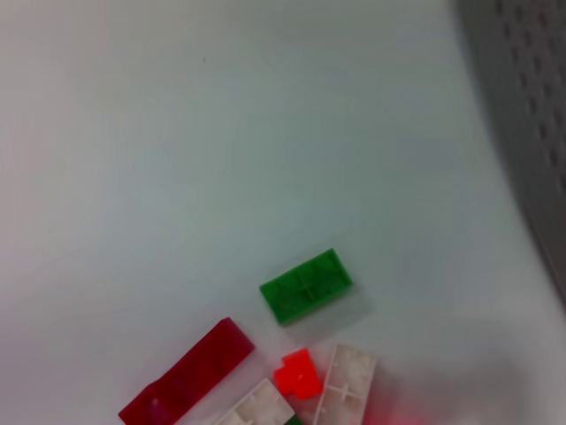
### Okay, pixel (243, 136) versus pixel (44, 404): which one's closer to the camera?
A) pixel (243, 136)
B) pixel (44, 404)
B

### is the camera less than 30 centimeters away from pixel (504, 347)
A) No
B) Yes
B

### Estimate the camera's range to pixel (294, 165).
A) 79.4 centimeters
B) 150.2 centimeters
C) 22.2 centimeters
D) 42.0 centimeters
C

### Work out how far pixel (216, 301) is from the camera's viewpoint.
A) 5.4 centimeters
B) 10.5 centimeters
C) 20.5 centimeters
C

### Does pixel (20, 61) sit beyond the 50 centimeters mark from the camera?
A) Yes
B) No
B

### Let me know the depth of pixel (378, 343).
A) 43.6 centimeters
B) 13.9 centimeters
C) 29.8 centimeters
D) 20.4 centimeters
D

